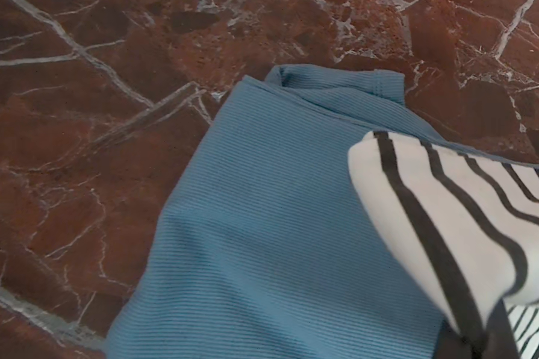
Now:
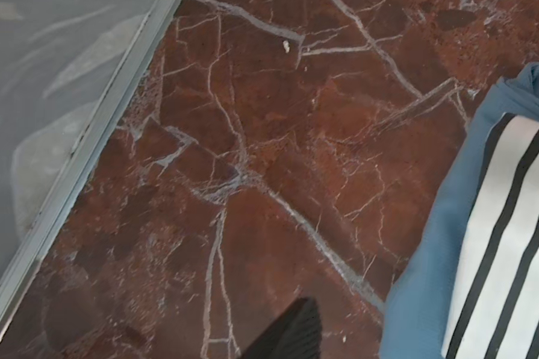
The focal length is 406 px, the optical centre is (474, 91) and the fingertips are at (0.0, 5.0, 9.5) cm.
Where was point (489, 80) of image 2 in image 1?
[235, 80]
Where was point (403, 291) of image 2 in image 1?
[129, 319]
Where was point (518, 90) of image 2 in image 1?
[265, 83]
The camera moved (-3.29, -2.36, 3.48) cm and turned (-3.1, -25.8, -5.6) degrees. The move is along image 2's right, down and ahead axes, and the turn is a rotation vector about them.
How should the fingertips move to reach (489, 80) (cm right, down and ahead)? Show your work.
Match in image 1: (235, 80)
Lens distortion: small
Corrected for the turn = (235, 80) rotated by (3.1, 25.8, 5.6) degrees = (443, 49)
Disparity in x = 443 - 489 = -46 px
Pixels from centre = 443 - 474 = -31 px
Depth = (focal length · move right - pixels from centre · move ahead) / disparity = (406 · (-3.29) - (-31) · 3.48) / (-46) = (-1335.74 - (-107.88)) / (-46) = -1227.86 / (-46) = 26.7 cm
Right of the camera = (x - centre x) · depth / focal length = (489 - 474) · 26.7 / 406 = 1.0 cm
Down from the camera = (y - centre y) · depth / focal length = (80 - 91) · 26.7 / 406 = -0.7 cm
From the fingertips = (right, down, depth) - fingertips = (1.0, -0.7, 26.7) - (0.0, 5.0, 9.5) = (1.0, -5.7, 17.2) cm
Between the fingers? no
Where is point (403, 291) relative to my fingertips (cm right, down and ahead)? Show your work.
Match in image 1: (129, 319)
Lens distortion: small
Corrected for the turn = (129, 319) rotated by (3.1, 25.8, 5.6) degrees = (359, 227)
Disparity in y = 227 - 291 = -64 px
Pixels from centre = 227 - 91 = 136 px
Depth = (focal length · move down - pixels from centre · move ahead) / disparity = (406 · (-2.36) - 136 · 3.48) / (-64) = (-958.16 - 473.28) / (-64) = -1431.44 / (-64) = 22.4 cm
Right of the camera ≈ -3.9 cm
Down from the camera ≈ 10.3 cm
From the fingertips = (right, down, depth) - fingertips = (-3.9, 10.3, 22.4) - (0.0, 5.0, 9.5) = (-3.9, 5.3, 12.9) cm
Between the fingers? no
